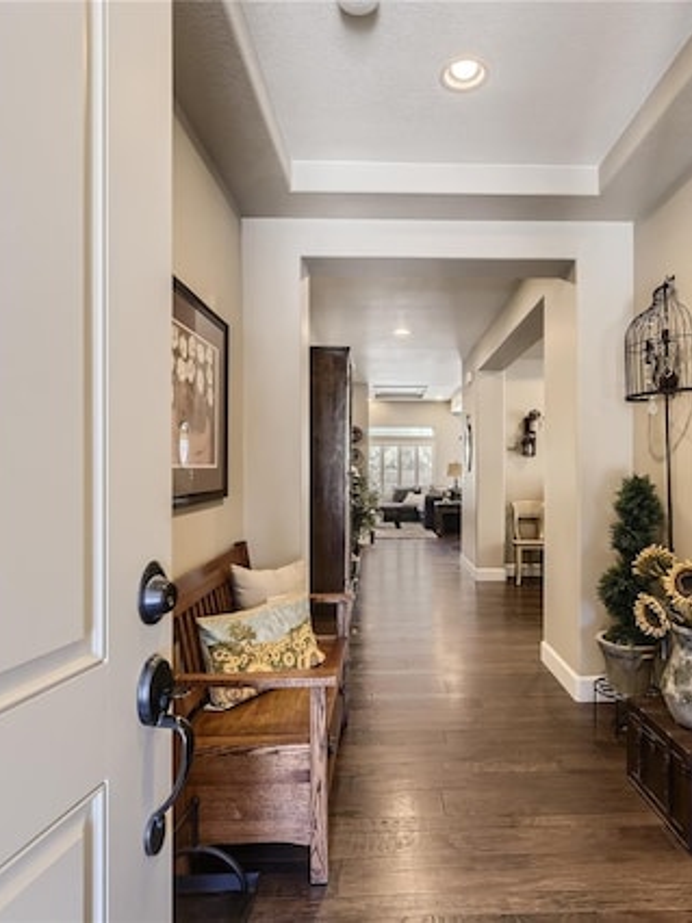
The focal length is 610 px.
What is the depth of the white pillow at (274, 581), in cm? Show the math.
Edge pixels: (232, 588), (308, 581)
True span ≈ 33.4 cm
Apparent span = √((308 − 232)² + (588 − 581)²) = 76 px
Distance = focal length × true span / apparent span = 610 × 33.4 / 76 = 268.1 cm
